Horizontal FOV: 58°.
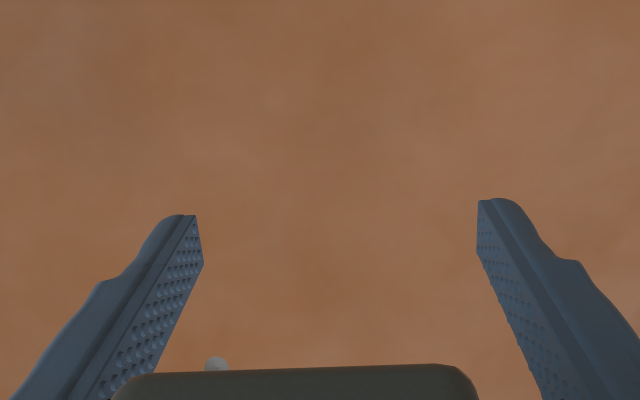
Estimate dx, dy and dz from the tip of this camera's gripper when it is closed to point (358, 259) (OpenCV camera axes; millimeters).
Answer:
(10, 14, 58)

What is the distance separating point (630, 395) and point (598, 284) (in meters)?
0.15

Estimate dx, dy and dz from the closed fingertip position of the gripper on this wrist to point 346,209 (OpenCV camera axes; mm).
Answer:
(5, -6, 50)

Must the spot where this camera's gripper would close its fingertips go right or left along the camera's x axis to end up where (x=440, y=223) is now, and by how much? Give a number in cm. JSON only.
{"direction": "right", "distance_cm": 4.1}

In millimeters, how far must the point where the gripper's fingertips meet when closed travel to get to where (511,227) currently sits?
50

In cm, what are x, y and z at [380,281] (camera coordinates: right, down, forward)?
(2.4, 3.3, 23.0)

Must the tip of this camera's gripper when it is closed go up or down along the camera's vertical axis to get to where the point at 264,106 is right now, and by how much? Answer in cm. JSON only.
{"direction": "up", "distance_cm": 4.3}

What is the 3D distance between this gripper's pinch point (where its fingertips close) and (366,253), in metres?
0.06

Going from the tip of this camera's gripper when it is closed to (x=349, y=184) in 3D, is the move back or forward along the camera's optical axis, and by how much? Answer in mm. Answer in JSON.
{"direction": "forward", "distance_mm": 46}

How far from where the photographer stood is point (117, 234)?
227mm

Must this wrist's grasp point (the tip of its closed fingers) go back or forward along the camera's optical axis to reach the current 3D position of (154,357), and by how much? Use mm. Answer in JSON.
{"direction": "back", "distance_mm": 42}

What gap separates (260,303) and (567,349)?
15.4cm

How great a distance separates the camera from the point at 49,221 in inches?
8.89

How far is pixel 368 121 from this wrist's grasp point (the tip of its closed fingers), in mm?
54

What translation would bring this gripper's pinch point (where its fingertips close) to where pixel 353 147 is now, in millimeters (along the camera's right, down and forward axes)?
(7, -29, 41)

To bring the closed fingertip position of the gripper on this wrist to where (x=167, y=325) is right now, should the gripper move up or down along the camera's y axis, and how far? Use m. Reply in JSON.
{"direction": "down", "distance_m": 0.020}

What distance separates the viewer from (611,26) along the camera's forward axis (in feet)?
0.62

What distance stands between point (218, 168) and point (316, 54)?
5.6 centimetres

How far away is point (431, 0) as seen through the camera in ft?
0.62

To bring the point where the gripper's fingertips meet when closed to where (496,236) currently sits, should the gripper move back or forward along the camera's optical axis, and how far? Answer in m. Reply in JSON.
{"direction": "back", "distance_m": 0.026}
